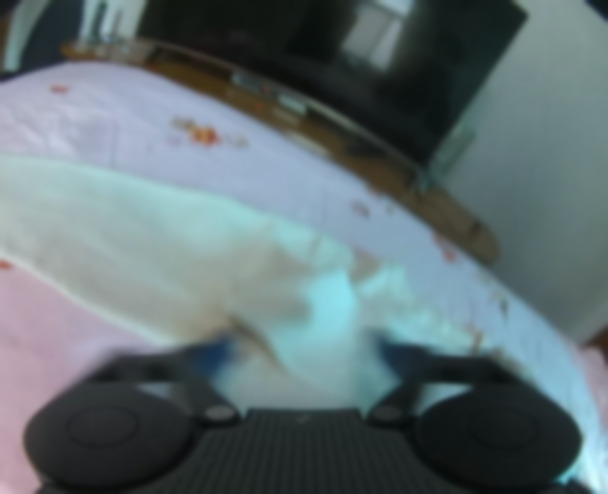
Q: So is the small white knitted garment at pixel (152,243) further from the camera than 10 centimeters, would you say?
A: Yep.
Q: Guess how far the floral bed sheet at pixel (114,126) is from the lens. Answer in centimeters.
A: 23.7
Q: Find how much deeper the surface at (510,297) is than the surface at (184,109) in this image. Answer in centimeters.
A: 12.4
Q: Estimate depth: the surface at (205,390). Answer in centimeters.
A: 7.1
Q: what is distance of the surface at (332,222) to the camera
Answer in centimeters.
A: 30.8
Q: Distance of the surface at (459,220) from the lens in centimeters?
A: 88.5
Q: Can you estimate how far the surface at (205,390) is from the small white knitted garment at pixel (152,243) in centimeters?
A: 14.2
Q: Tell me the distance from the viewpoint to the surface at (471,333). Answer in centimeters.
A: 29.8
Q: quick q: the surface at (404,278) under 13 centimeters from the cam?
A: Nope.
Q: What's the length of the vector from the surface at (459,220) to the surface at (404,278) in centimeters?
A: 75.4
